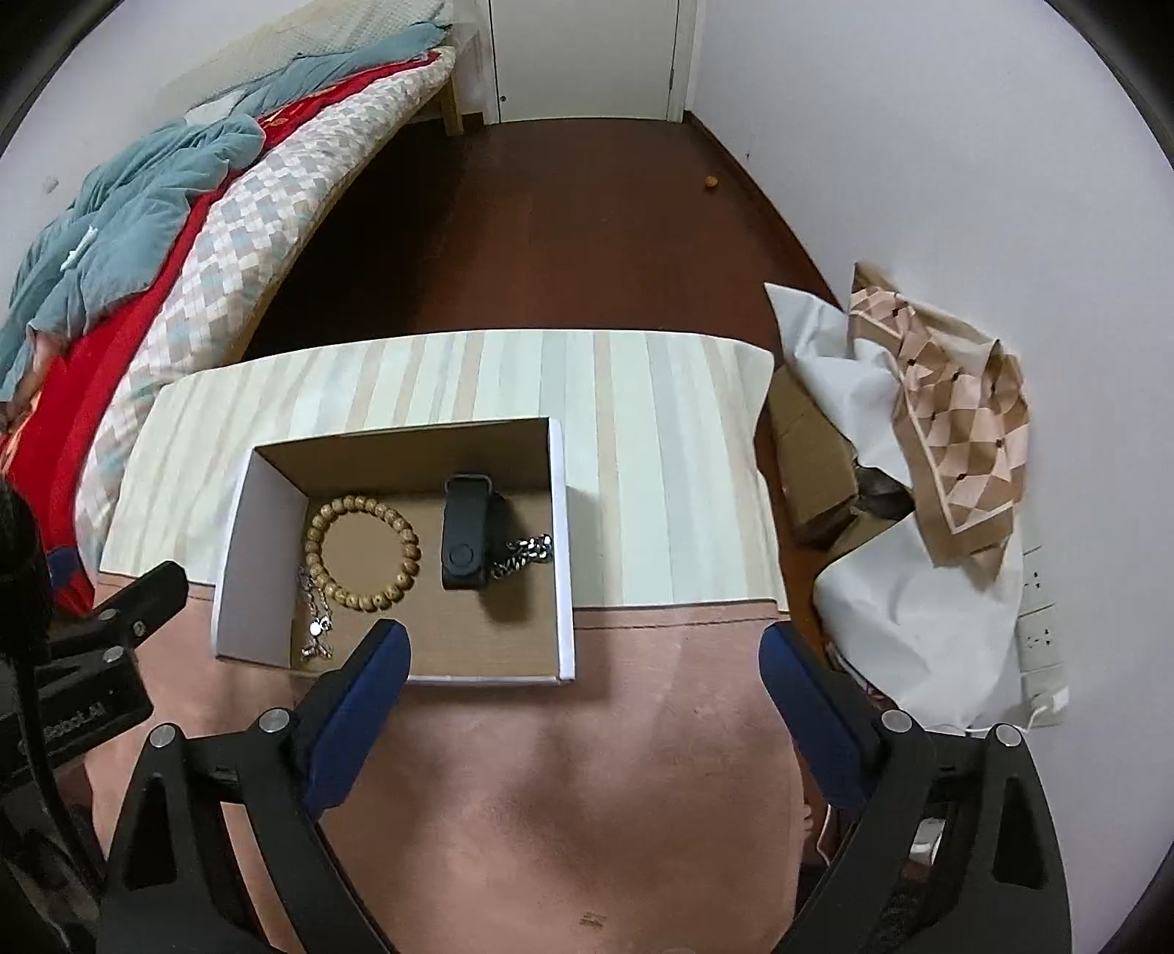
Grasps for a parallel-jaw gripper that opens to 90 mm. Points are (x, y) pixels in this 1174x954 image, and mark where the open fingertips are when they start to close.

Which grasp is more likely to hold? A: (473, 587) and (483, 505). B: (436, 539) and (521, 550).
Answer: B

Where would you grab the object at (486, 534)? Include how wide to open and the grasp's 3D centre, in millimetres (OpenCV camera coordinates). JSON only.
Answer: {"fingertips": [[437, 546], [521, 544]], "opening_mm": 43, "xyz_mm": [-52, 23, 218]}

